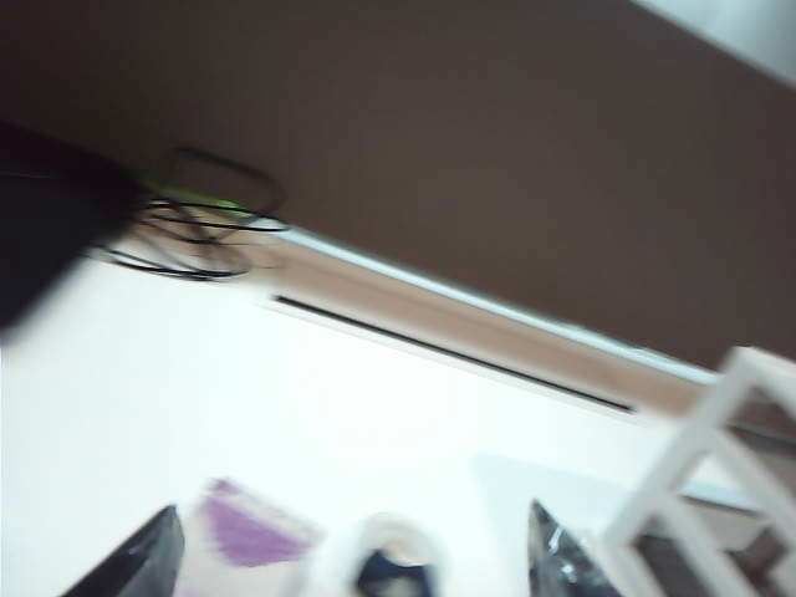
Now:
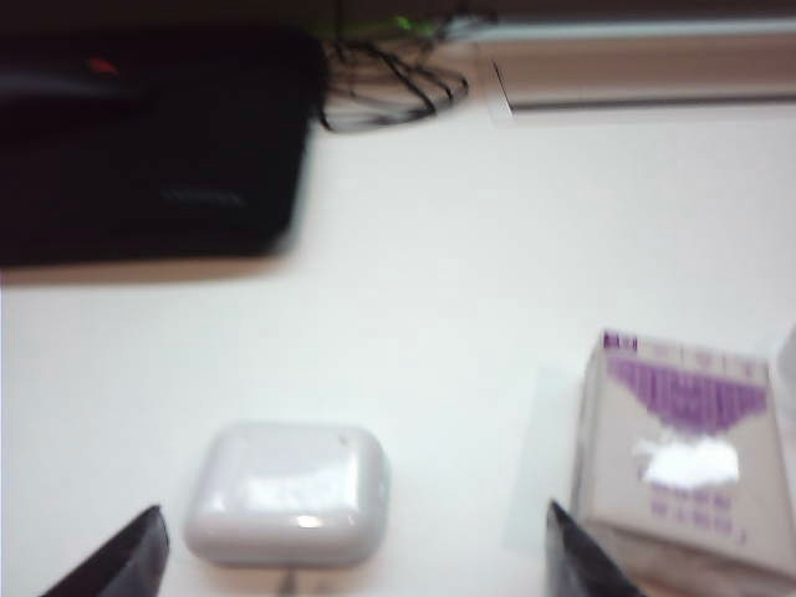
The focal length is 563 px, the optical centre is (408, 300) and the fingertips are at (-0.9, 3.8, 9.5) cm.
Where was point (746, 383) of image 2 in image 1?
[294, 538]
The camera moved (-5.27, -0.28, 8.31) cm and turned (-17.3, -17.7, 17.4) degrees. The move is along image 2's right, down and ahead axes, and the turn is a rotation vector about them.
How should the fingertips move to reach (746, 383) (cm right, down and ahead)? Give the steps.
In image 1: (294, 538)
Lens distortion: small
Without the rotation = (294, 538) rotated by (17.3, 17.7, -17.4) degrees = (516, 352)
Parallax in x = 516 − 746 = -230 px
Pixels from centre = 516 − 408 = 108 px
Depth = (focal length × move right − pixels from centre × move ahead) ÷ parallax = (563 × (-5.27) − 108 × 8.31) ÷ (-230) = (-2967.01 − 897.48) ÷ (-230) = -3864.49 ÷ (-230) = 16.8 cm
Right of the camera = (x − centre x) × depth ÷ focal length = (746 − 408) × 16.8 ÷ 563 = 10.1 cm
Down from the camera = (y − centre y) × depth ÷ focal length = (383 − 300) × 16.8 ÷ 563 = 2.5 cm
From the fingertips = (right, down, depth) − fingertips = (10.1, 2.5, 16.8) − (-0.9, 3.8, 9.5) = (11.0, -1.3, 7.3) cm
Between the fingers? no
